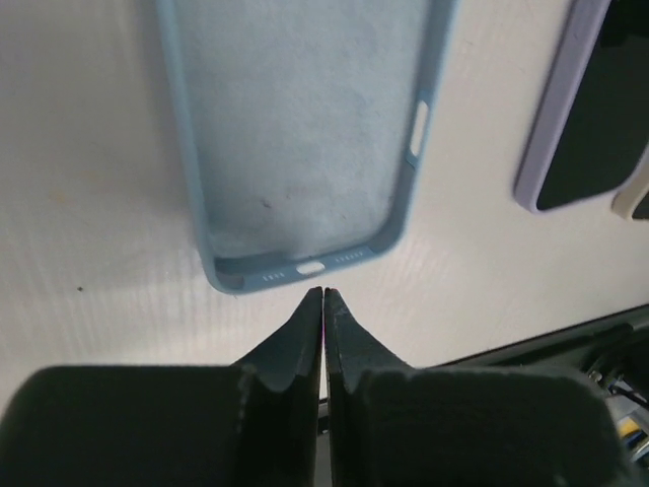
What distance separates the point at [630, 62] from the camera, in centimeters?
15.6
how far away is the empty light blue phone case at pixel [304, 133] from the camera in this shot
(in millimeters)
127
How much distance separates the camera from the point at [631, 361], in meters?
0.437
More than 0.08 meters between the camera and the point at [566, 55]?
yes
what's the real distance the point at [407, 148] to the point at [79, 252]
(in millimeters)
115
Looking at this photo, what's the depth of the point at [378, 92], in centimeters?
13.0
